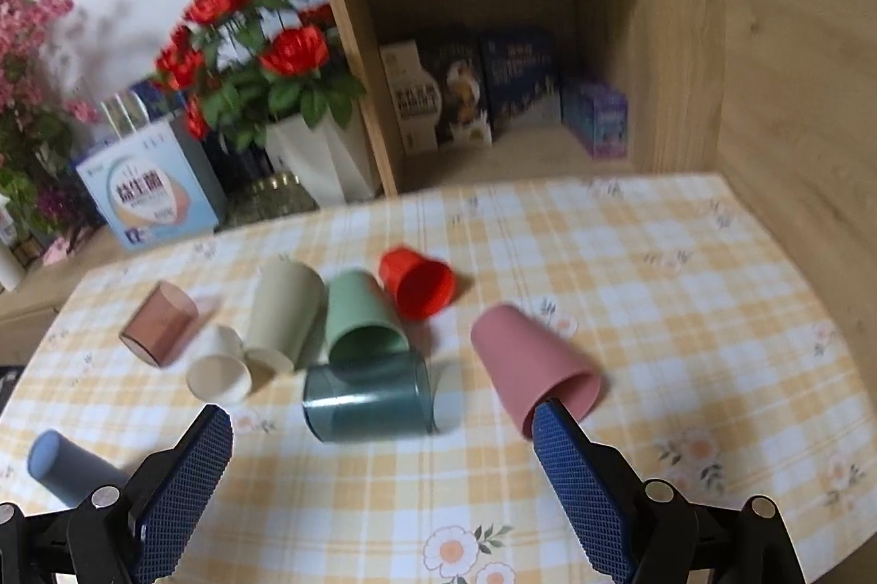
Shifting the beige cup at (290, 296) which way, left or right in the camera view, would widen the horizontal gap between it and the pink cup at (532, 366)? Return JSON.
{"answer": "left"}
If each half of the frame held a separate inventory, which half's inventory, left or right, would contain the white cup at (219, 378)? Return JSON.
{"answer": "left"}
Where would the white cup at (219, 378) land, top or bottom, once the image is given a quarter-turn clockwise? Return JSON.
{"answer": "top"}
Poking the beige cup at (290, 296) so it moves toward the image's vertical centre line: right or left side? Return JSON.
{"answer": "left"}
